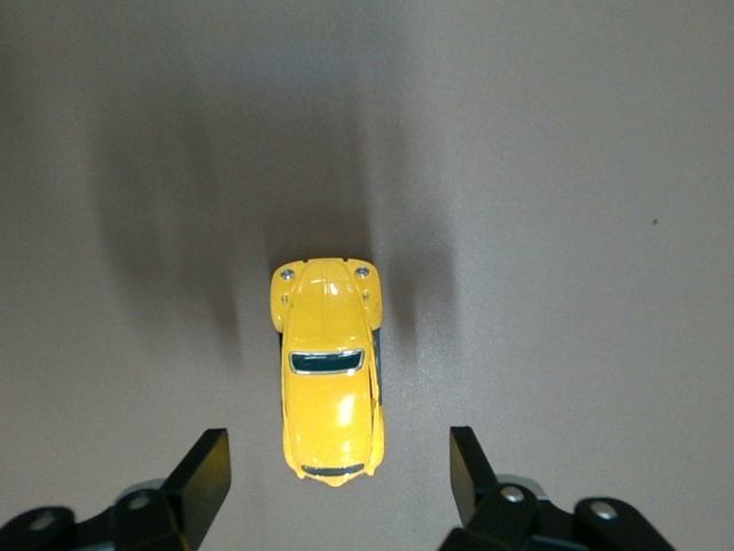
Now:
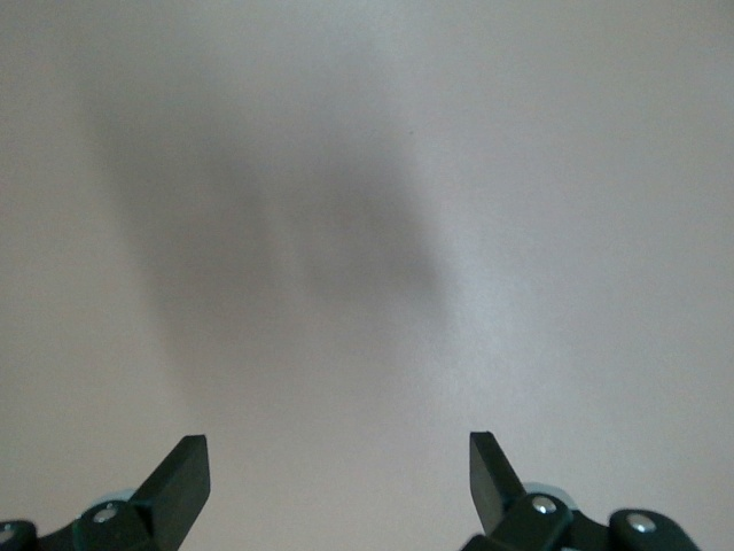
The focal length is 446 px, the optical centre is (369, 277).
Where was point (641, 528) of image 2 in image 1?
on the gripper
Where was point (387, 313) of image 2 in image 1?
hidden
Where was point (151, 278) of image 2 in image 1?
[52, 353]
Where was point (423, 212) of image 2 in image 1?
[623, 367]
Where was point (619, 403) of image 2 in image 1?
out of view
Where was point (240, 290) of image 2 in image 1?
[240, 420]
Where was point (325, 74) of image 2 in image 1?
[535, 34]
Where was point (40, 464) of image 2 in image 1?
out of view
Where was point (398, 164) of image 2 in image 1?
[612, 269]
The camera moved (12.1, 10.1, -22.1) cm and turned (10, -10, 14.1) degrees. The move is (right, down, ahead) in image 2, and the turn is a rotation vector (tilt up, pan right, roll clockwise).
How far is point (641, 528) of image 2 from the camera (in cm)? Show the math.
Match in image 1: it moves with the camera, so can't triangulate
Depth by eye ≈ 9.3 cm
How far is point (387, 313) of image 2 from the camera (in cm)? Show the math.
Match in image 1: hidden, so can't triangulate
Depth by eye ≈ 40.8 cm
